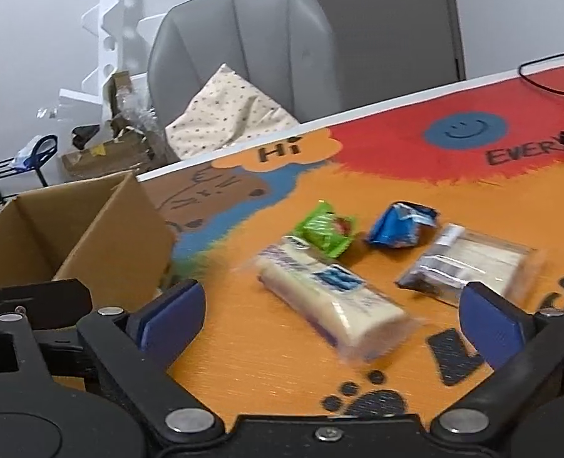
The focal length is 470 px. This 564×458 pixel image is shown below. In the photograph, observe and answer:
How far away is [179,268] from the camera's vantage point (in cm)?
42.0

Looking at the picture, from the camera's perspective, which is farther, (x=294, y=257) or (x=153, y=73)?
(x=153, y=73)

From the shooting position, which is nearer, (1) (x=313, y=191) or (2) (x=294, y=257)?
(2) (x=294, y=257)

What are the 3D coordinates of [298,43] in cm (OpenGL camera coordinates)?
(3.4, 42.6, -102.1)

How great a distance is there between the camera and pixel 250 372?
302 millimetres

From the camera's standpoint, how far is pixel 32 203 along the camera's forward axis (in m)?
0.400

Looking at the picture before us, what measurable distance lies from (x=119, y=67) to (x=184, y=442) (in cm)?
195.2

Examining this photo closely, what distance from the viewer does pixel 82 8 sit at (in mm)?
1738

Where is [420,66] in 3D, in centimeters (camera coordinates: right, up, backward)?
(62.9, 73.6, -197.7)

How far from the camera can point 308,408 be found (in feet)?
0.872

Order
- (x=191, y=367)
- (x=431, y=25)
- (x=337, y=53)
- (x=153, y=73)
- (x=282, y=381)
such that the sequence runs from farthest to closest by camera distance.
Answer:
(x=431, y=25)
(x=153, y=73)
(x=337, y=53)
(x=191, y=367)
(x=282, y=381)

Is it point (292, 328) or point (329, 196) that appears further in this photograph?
point (329, 196)

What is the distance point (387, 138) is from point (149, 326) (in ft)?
1.487

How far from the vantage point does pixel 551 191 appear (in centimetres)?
35.1

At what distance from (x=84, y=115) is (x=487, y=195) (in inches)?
67.56

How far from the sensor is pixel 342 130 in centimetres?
56.4

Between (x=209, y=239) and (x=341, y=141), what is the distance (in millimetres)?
201

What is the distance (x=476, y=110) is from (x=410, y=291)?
0.299 meters

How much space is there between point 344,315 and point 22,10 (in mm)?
2138

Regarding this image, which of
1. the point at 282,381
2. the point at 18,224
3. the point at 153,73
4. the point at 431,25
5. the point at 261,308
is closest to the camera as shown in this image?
the point at 282,381

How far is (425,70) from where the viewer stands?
1.987m

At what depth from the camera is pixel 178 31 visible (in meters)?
1.076

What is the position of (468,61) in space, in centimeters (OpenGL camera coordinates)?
(82.7, 74.1, -187.3)
